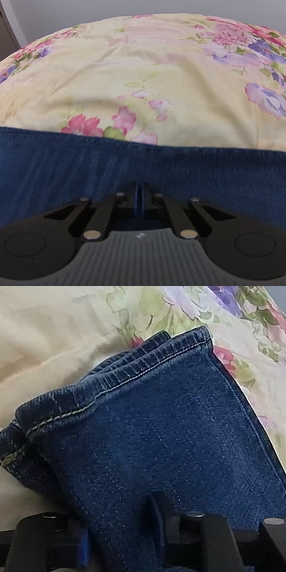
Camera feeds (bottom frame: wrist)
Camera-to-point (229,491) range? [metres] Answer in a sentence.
The distance from the camera to point (229,491) comes out to 0.217 meters.

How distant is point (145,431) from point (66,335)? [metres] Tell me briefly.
Between point (66,335) and point (145,431), the distance is 0.069 meters.

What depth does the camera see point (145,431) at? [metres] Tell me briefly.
The distance from the camera to point (145,431) is 0.180 meters.

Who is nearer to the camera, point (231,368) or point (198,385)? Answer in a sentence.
Comparing point (231,368) and point (198,385), the smaller distance from the camera belongs to point (198,385).

